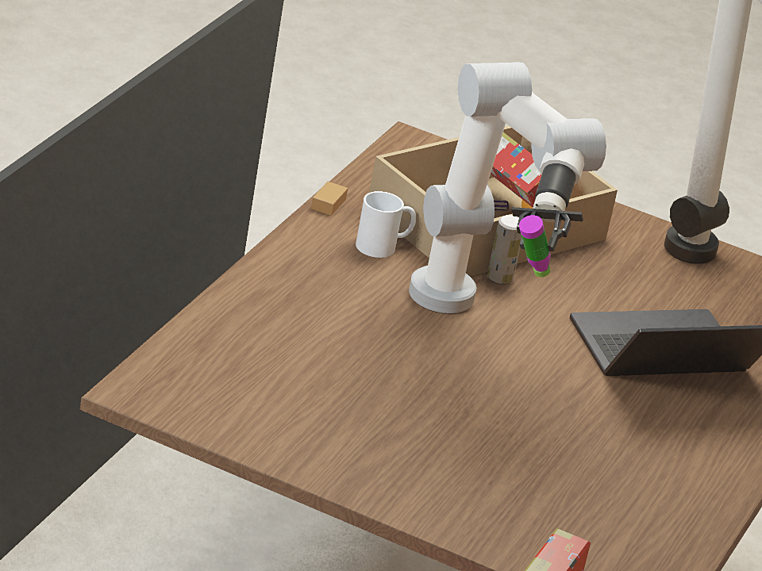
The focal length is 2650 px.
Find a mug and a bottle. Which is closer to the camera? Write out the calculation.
Mug: at (382, 224), depth ~ 523.5 cm
Bottle: at (536, 244), depth ~ 472.7 cm
Compare the depths: 472.7 < 523.5
Answer: bottle
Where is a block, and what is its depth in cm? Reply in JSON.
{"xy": [329, 198], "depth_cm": 538.4}
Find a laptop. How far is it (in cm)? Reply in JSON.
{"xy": [667, 342], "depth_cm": 494.3}
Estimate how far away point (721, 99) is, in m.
5.296
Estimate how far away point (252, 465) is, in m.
4.617
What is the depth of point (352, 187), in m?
5.497
